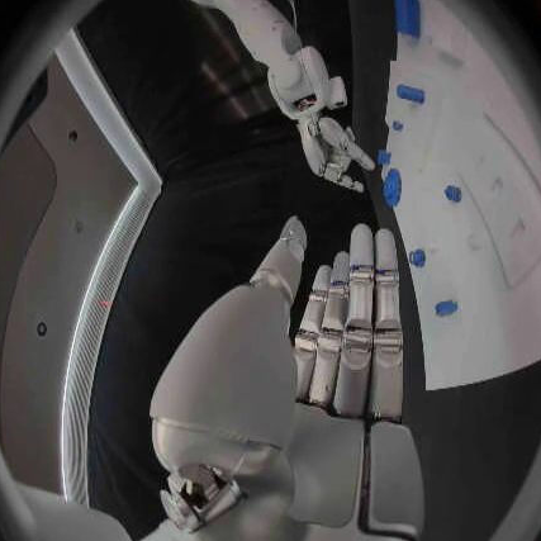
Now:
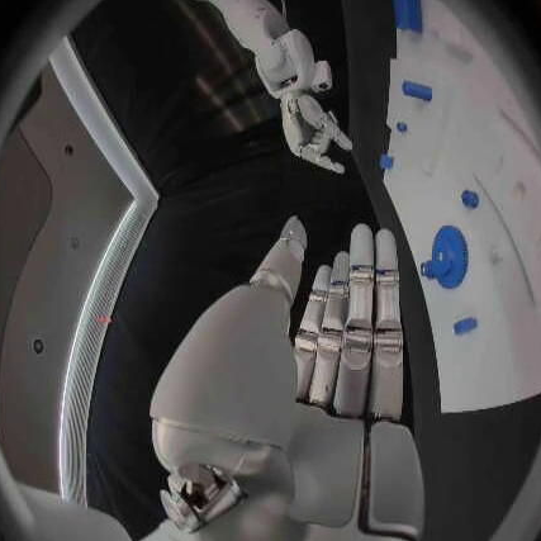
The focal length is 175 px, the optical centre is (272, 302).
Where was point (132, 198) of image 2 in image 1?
[135, 183]
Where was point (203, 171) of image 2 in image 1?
[207, 158]
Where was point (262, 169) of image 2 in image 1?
[266, 157]
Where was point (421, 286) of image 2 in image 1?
[410, 273]
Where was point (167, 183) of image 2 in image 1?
[171, 168]
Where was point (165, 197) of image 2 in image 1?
[168, 181]
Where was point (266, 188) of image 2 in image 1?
[269, 176]
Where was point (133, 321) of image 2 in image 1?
[136, 303]
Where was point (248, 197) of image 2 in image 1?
[252, 184]
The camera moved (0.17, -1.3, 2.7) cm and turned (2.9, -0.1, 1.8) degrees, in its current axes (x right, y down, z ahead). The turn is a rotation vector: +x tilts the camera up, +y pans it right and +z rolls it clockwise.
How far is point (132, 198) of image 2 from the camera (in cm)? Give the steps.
Same point in image 1: (135, 183)
Lens distortion: too large to triangulate
Estimated depth: about 109.2 cm
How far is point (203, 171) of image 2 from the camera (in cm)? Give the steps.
Same point in image 1: (207, 158)
Lens distortion: too large to triangulate
Estimated depth: about 128.9 cm
